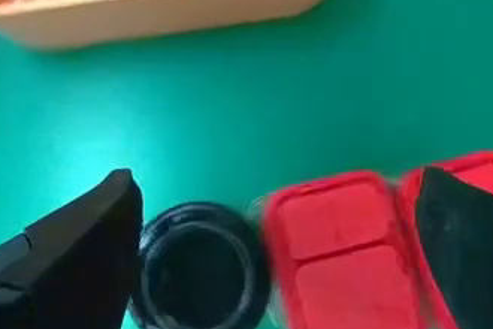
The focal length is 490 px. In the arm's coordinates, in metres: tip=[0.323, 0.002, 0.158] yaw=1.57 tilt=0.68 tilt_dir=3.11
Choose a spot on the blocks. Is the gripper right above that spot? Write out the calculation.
Blocks: pixel (342, 269)
Spot straight below the gripper: (258, 227)
Offset right in the picture ≈ 0.030 m
Offset up in the picture ≈ -0.015 m
Picture right, in the arm's axes = (cos(yaw), sin(yaw)) = (cos(1.57), sin(1.57)) = (0.001, 1.000)
Picture up, in the arm's axes = (-sin(yaw), cos(yaw)) = (-1.000, 0.001)
Move = offset right × picture right + offset up × picture up = 0.030 × (0.001, 1.000) + (-0.015) × (-1.000, 0.001) = (0.015, 0.030) m
New position = tip + move = (0.323, 0.002) + (0.015, 0.030) = (0.338, 0.032) m
Length of the move = √(0.015² + 0.030²) = 0.034 m
Lined up (within 0.02 m)? 0.034 ≥ 0.02, so no
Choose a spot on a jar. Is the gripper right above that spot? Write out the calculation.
Jar: pixel (197, 278)
Spot straight below the gripper: (258, 227)
Offset right in the picture ≈ -0.020 m
Offset up in the picture ≈ -0.017 m
Picture right, in the arm's axes = (cos(yaw), sin(yaw)) = (cos(1.57), sin(1.57)) = (0.001, 1.000)
Picture up, in the arm's axes = (-sin(yaw), cos(yaw)) = (-1.000, 0.001)
Move = offset right × picture right + offset up × picture up = -0.020 × (0.001, 1.000) + (-0.017) × (-1.000, 0.001) = (0.017, -0.020) m
New position = tip + move = (0.323, 0.002) + (0.017, -0.020) = (0.340, -0.018) m
Length of the move = √(0.017² + (-0.020)²) = 0.026 m
Lined up (within 0.02 m)? 0.026 ≥ 0.02, so no
